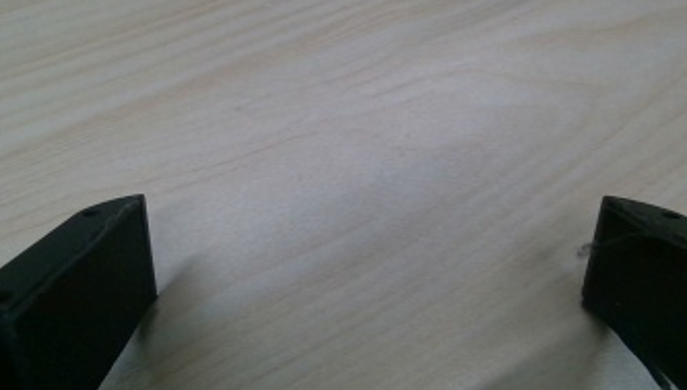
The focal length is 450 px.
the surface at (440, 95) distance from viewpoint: 12.6 cm
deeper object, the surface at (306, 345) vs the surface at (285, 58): the surface at (285, 58)
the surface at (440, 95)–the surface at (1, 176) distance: 12.0 cm
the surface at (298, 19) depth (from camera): 13.8 cm
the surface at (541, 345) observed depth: 9.9 cm
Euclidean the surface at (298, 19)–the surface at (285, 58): 1.6 cm
